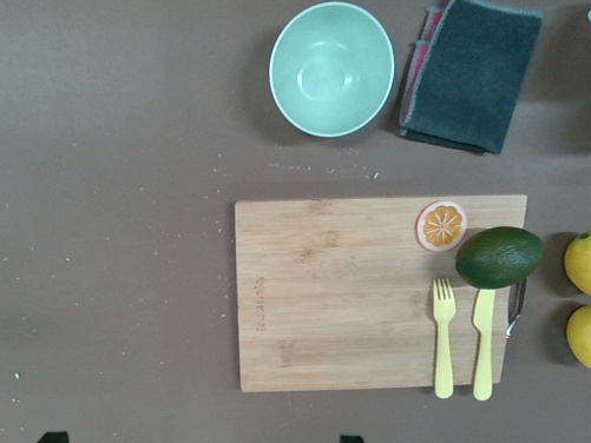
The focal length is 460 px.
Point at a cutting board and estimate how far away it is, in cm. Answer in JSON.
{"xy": [334, 272], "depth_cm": 53.0}
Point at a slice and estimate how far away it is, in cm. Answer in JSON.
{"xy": [441, 222], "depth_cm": 50.9}
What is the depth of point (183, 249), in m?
0.54
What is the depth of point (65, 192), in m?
0.52
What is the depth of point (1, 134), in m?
0.50
